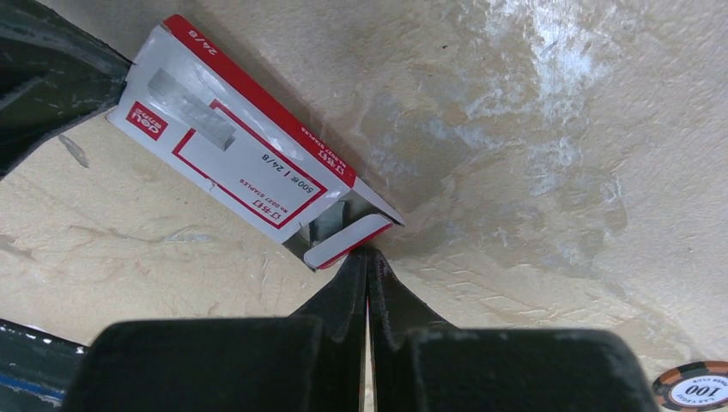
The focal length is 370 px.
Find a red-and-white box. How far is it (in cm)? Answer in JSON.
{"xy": [196, 111], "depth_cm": 10.5}
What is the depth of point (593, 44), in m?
0.099
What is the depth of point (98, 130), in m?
0.130
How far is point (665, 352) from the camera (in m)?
0.168
